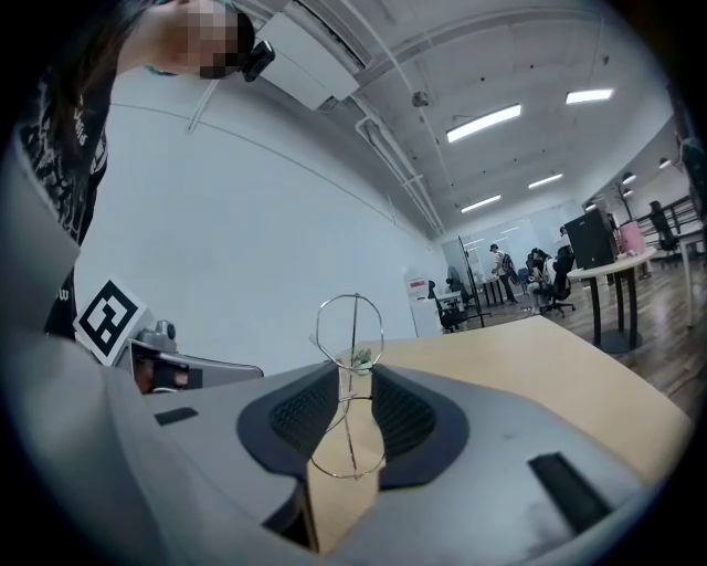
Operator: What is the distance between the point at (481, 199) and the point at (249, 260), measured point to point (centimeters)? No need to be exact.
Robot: roughly 601 centimeters
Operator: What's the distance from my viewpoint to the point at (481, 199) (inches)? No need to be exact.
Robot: roughly 160 inches
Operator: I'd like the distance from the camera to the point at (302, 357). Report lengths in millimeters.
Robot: roughly 780 millimeters
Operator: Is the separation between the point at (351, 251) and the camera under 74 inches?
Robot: yes
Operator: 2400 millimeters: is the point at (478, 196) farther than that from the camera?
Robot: yes
